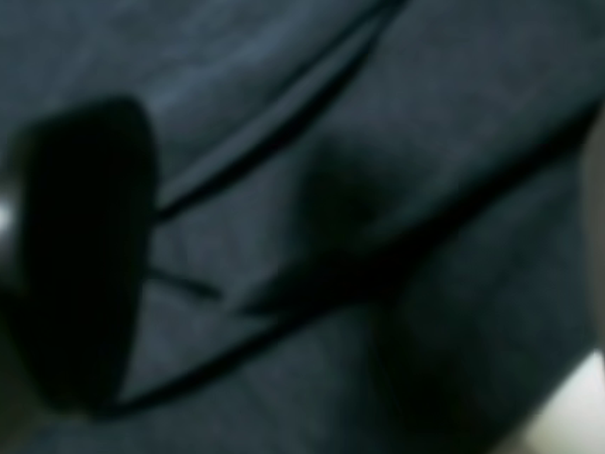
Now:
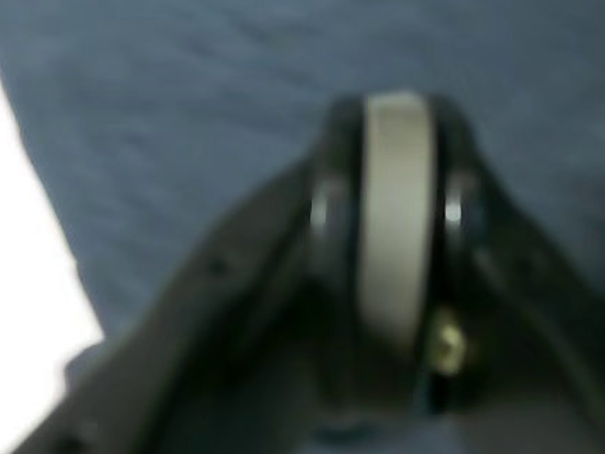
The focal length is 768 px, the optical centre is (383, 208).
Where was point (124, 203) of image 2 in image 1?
out of view
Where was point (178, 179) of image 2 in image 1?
out of view
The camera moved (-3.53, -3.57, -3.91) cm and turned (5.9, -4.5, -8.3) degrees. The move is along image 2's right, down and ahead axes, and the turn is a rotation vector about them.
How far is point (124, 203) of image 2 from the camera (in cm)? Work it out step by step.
Same point in image 1: out of view, so can't triangulate
Estimated depth ≈ 26.1 cm
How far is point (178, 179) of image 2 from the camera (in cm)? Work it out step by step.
Same point in image 1: out of view, so can't triangulate
Estimated depth ≈ 24.8 cm
